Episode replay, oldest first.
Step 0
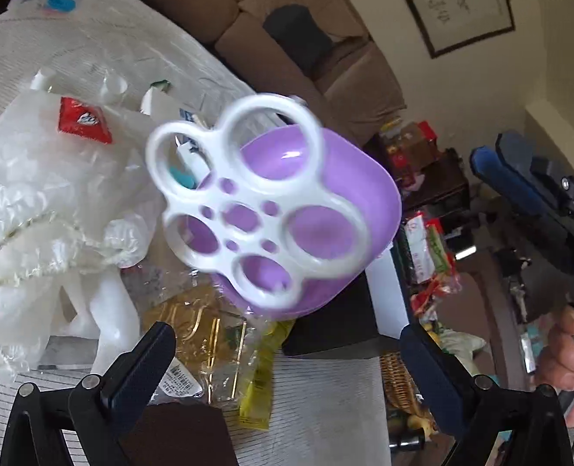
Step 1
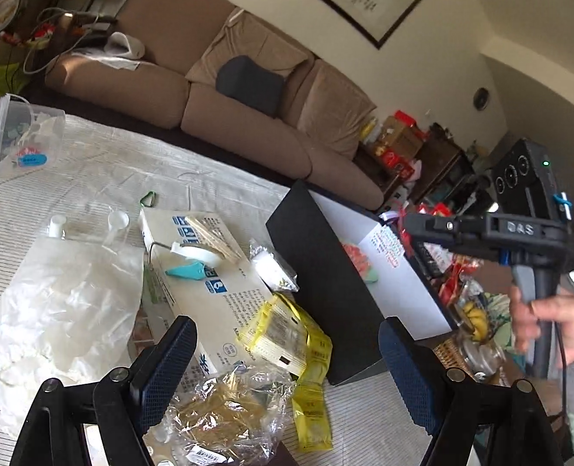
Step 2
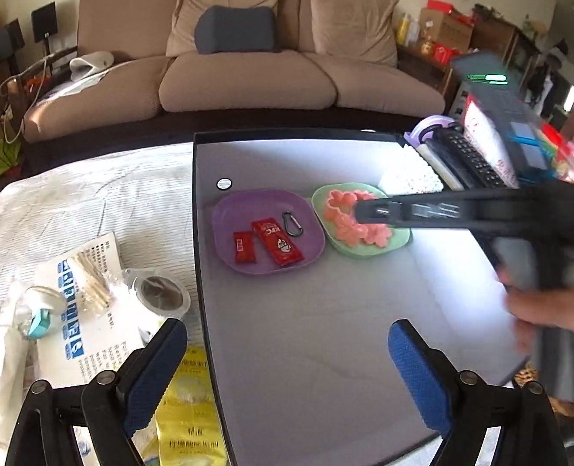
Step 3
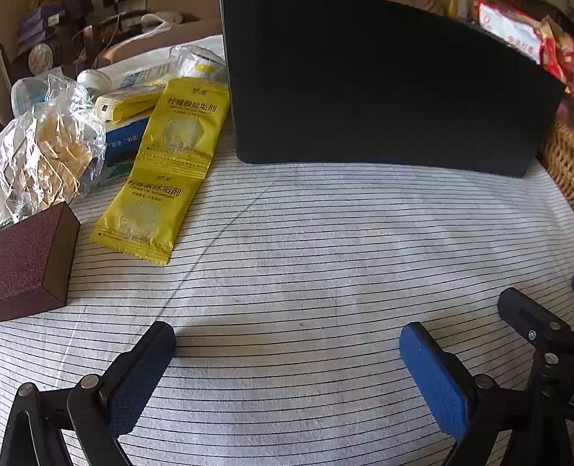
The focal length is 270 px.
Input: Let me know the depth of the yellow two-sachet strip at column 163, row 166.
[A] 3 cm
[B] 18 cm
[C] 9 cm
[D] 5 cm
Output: B
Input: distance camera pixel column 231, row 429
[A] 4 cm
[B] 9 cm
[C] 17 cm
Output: B
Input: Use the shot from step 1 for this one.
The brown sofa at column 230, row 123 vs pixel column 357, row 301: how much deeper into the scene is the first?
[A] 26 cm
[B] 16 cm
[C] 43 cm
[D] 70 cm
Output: D
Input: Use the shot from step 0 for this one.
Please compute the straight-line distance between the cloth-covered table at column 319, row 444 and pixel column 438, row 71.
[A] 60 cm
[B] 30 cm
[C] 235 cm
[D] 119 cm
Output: C
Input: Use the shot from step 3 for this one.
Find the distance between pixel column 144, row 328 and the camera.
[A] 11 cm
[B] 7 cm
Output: A
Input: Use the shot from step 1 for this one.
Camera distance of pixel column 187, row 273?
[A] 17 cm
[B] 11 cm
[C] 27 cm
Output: C
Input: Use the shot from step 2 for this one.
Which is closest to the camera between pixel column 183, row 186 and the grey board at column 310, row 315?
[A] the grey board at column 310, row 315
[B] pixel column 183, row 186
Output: A
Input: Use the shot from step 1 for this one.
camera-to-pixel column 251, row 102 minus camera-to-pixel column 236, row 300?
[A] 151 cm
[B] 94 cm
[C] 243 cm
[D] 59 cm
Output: B
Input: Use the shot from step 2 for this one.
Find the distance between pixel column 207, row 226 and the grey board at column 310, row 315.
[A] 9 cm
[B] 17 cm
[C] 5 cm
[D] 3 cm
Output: B
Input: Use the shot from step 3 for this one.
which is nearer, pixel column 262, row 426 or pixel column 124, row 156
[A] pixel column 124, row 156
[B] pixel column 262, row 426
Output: B
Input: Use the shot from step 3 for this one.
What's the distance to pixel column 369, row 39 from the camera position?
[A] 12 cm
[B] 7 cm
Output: A
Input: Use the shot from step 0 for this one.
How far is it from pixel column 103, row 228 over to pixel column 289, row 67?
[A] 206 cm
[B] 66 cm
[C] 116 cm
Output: C
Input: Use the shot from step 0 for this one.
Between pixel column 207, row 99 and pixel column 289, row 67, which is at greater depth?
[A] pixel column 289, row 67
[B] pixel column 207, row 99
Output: A
